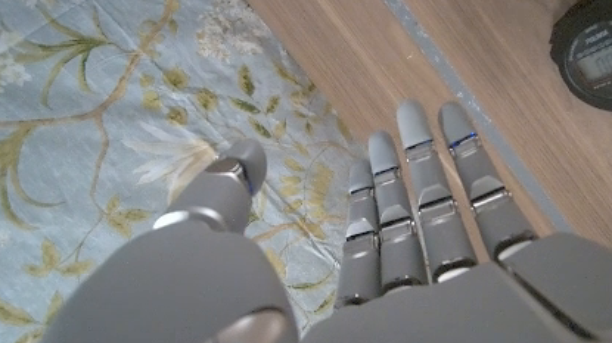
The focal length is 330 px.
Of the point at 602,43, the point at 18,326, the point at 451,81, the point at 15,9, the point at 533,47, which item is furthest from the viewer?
the point at 15,9

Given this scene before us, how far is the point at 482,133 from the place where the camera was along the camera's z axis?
301 mm

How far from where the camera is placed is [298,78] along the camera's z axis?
1.789 ft

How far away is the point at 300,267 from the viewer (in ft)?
1.471

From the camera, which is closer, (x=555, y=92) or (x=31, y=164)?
(x=555, y=92)

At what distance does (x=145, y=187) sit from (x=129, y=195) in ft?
0.064

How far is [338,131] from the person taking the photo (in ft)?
1.742

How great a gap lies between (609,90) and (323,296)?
372 millimetres

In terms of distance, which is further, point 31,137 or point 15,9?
point 15,9

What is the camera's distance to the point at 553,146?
9.55 inches

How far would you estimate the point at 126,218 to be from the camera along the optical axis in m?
0.442

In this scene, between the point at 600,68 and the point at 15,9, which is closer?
the point at 600,68

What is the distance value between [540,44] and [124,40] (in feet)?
1.679

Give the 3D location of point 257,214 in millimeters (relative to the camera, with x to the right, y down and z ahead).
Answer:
(-63, 55, 460)

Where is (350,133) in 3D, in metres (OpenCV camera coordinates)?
(0.076, -0.056, 0.537)

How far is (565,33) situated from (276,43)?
44.1 centimetres

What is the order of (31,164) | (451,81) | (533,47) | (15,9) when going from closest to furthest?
(533,47) < (451,81) < (31,164) < (15,9)

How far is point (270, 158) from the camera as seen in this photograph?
1.607ft

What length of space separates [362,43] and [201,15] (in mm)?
280

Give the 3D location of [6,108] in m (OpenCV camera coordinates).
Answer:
(-0.363, -0.068, 0.480)

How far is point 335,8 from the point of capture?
0.380m

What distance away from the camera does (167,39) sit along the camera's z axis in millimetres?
522

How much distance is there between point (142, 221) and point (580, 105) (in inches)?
18.39
